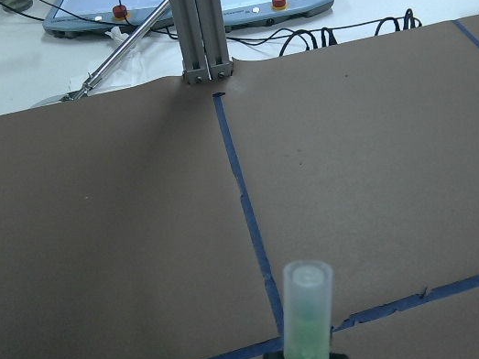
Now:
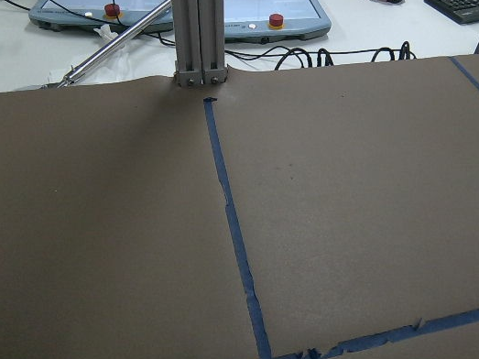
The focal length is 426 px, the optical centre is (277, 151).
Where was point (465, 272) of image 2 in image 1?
[470, 239]
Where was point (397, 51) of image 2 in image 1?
[401, 19]
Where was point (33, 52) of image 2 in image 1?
[52, 62]
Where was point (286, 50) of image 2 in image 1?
[290, 32]
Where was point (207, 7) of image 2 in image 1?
[204, 8]
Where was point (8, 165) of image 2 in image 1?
[42, 178]
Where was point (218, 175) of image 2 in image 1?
[231, 168]
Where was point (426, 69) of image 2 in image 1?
[429, 37]
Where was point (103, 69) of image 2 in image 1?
[118, 71]
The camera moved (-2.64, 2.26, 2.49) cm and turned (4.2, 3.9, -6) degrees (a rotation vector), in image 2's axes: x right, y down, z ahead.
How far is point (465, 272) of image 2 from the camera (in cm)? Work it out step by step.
Same point in image 1: (470, 239)
Lens distortion: small
Corrected for the turn = (470, 239) rotated by (-4.2, -3.9, 6) degrees = (428, 287)
Shift in x = 428 - 465 = -37 px
Pixels from centre = 428 - 277 = 151 px
Depth = (focal length * move right - pixels from centre * move ahead) / shift = (426 * (-2.64) - 151 * 2.49) / (-37) = (-1124.64 - 375.99) / (-37) = -1500.63 / (-37) = 40.6 cm
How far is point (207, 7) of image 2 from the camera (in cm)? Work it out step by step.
Same point in image 1: (204, 8)
Lens distortion: small
Corrected for the turn = (204, 8) rotated by (-4.2, -3.9, 6) degrees = (189, 32)
Shift in y = 32 - 7 = 25 px
Pixels from centre = 32 - 151 = -119 px
Depth = (focal length * move down - pixels from centre * move ahead) / shift = (426 * 2.26 - (-119) * 2.49) / 25 = (962.76 - (-296.31)) / 25 = 1259.07 / 25 = 50.4 cm
